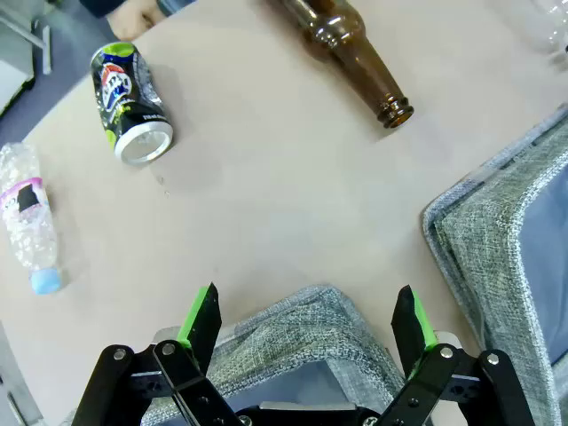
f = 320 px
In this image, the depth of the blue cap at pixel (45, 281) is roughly 24.6 centimetres.
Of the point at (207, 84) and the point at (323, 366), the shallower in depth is the point at (323, 366).
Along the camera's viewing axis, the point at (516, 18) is 22.8 centimetres out.
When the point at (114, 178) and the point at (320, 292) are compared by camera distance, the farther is the point at (114, 178).
